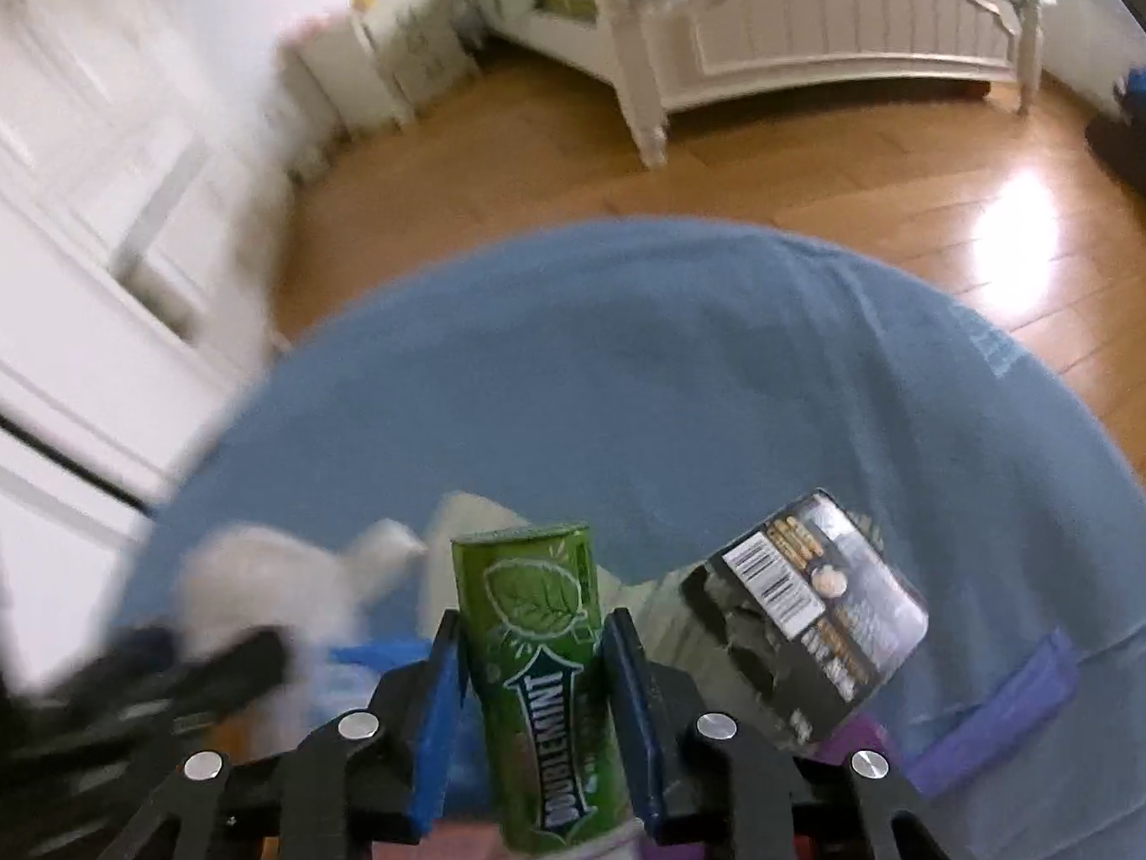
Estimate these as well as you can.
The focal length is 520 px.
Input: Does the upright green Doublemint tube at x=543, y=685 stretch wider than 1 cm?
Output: Yes
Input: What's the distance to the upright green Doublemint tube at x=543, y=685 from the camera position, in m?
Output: 0.104 m
